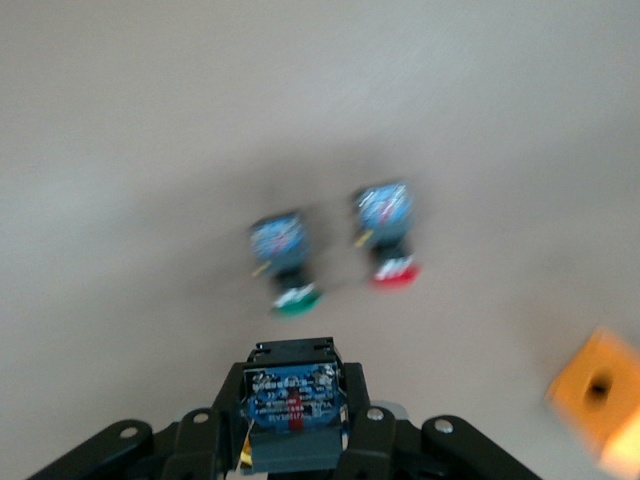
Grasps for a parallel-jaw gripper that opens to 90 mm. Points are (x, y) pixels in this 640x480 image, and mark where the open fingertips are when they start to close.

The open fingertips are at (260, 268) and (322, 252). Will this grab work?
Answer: Yes

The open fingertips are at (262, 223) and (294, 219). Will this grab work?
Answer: No

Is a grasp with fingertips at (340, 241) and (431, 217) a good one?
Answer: Yes

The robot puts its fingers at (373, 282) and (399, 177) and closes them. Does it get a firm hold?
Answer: Yes

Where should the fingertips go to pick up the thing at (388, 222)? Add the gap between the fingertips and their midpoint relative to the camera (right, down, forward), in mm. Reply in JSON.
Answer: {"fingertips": [[352, 238], [419, 225]], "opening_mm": 56, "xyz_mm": [52, -8, 318]}

